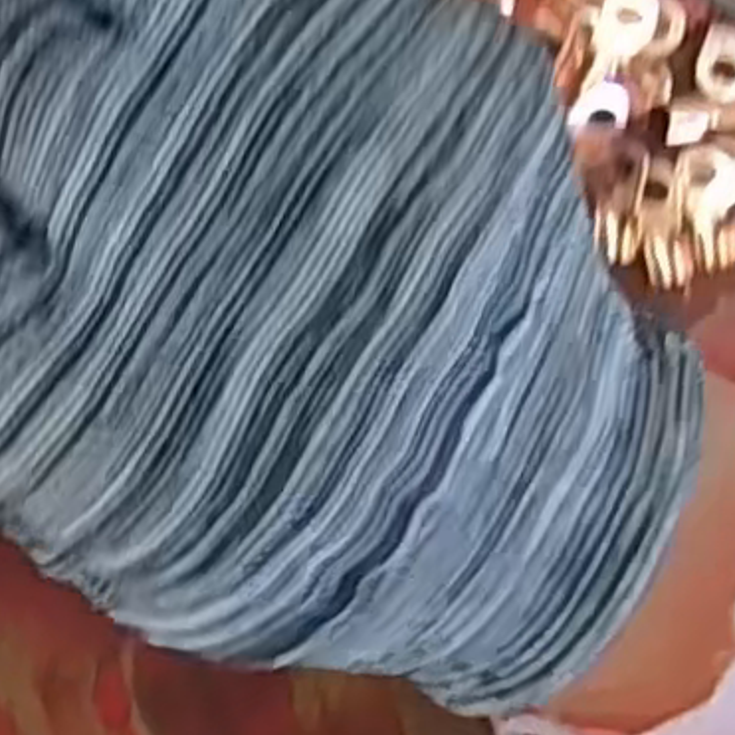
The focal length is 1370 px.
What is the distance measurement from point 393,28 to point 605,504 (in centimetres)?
6.6

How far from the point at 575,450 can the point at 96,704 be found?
0.463 feet

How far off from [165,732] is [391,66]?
0.566 feet

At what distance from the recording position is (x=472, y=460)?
15.2 centimetres

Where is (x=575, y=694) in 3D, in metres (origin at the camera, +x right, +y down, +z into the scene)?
(0.028, 0.044, 0.187)

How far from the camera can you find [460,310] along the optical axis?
0.14 meters

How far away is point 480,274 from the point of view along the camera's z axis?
14.3cm

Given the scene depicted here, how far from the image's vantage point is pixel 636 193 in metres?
0.28

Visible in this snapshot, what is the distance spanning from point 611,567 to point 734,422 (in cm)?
3.3

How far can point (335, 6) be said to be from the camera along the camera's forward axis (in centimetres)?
13.5

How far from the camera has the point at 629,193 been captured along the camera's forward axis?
0.28m

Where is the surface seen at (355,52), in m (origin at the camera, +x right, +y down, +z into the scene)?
(-0.001, -0.031, 0.135)

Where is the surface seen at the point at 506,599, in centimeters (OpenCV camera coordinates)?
(1.7, 2.8, 16.8)

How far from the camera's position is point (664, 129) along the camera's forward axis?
285mm

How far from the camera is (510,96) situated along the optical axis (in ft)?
0.47

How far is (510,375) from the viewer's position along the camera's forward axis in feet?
0.51
